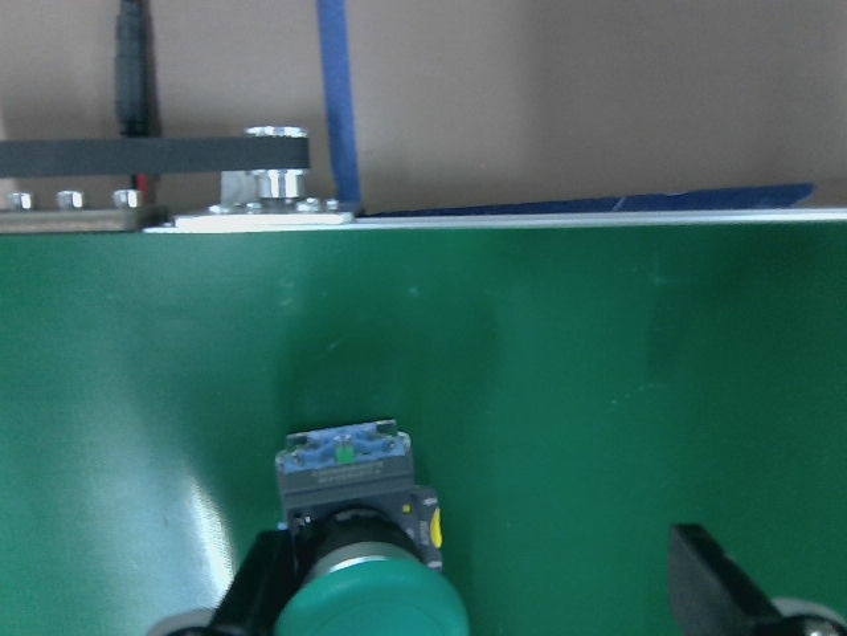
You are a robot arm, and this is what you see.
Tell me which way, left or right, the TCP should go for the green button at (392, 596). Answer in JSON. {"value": "left"}
